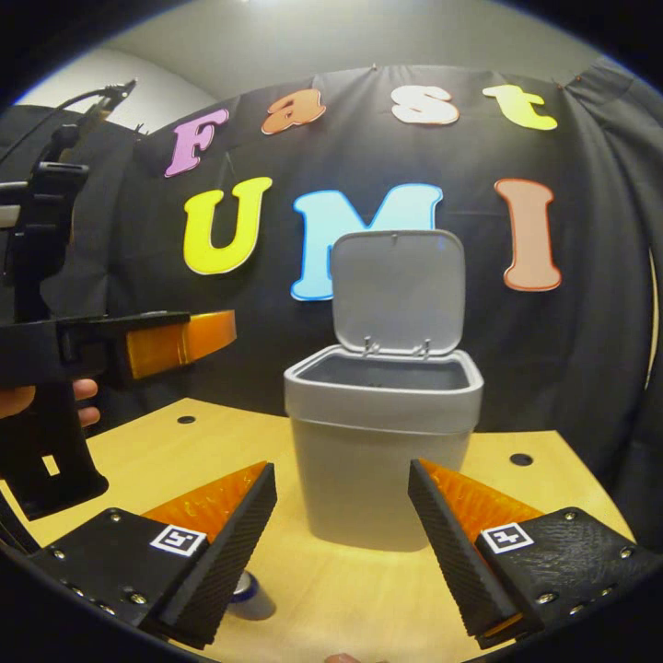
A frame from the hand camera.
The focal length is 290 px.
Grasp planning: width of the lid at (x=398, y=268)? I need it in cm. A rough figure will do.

19 centimetres, roughly.

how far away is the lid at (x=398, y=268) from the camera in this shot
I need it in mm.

389 millimetres, roughly.

